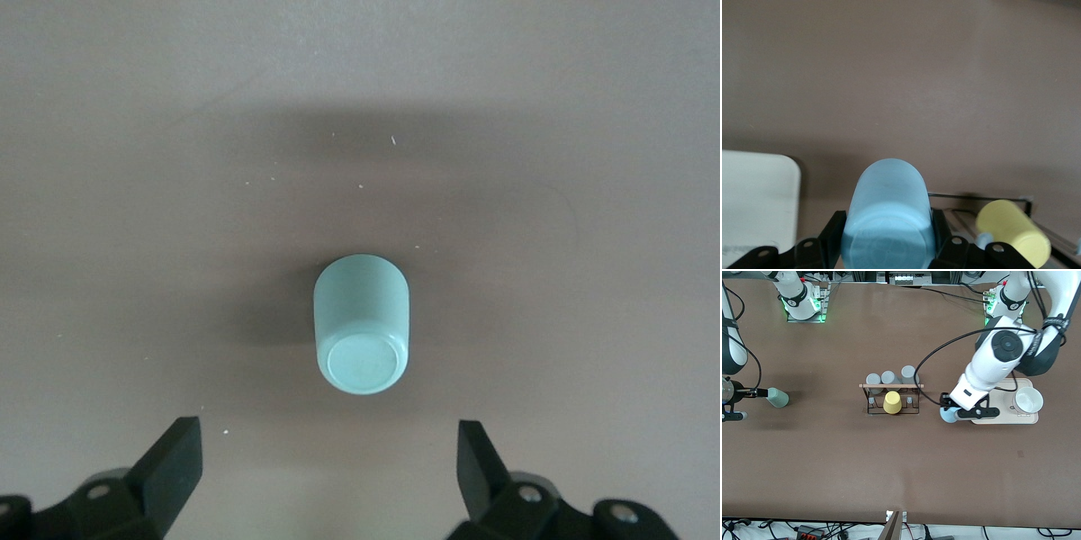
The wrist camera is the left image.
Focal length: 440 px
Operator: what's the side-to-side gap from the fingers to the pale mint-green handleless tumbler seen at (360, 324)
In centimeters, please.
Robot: 1.0 cm right.
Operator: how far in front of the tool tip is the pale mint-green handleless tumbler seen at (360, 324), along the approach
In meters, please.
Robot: 0.099 m.
